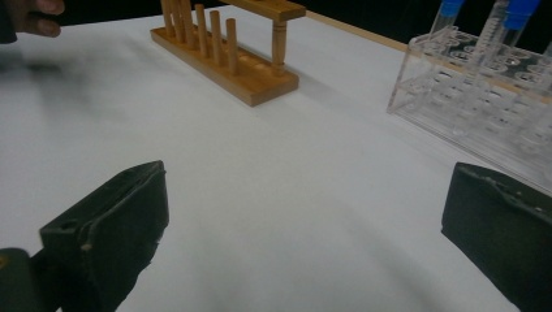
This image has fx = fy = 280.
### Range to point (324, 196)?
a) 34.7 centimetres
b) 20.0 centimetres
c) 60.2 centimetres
b

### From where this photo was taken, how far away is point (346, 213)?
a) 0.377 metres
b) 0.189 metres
b

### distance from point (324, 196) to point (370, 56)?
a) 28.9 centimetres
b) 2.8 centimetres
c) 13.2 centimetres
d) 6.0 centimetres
a

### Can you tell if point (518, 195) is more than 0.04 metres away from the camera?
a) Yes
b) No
a

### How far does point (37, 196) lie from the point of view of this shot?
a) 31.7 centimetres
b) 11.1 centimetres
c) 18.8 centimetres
c

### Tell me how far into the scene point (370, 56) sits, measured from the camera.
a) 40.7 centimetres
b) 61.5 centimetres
a

